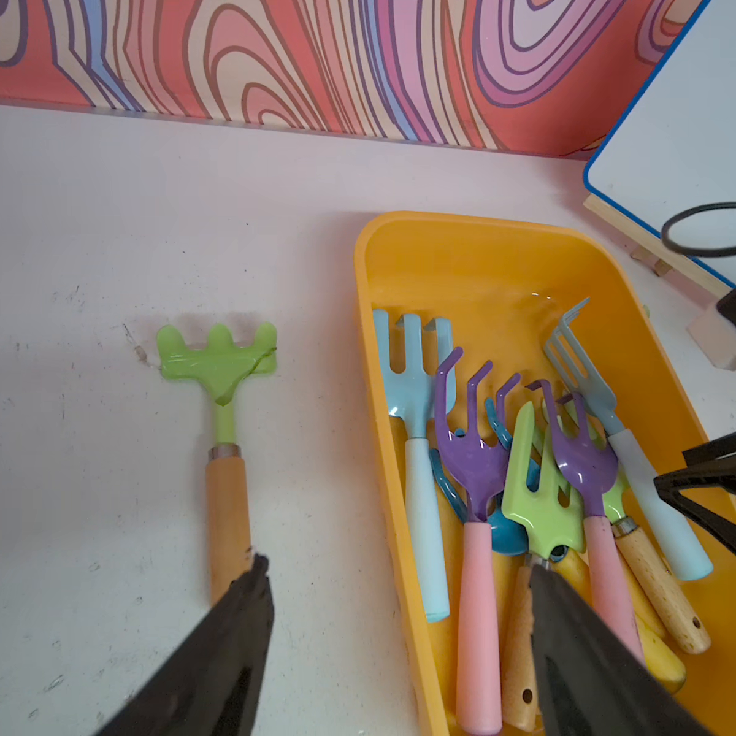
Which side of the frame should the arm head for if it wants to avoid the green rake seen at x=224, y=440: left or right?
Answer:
right
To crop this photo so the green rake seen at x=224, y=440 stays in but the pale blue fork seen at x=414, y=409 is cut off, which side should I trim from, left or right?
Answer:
right
